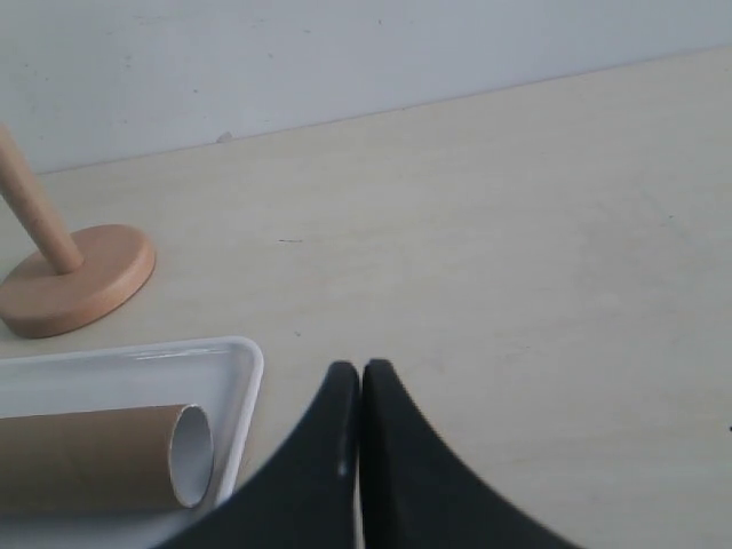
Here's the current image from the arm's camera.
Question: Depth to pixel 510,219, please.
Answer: About 454 mm

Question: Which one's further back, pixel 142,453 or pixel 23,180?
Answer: Pixel 23,180

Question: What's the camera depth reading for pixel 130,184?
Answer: About 657 mm

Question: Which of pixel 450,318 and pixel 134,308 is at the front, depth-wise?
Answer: Pixel 450,318

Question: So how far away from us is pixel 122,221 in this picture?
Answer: About 587 mm

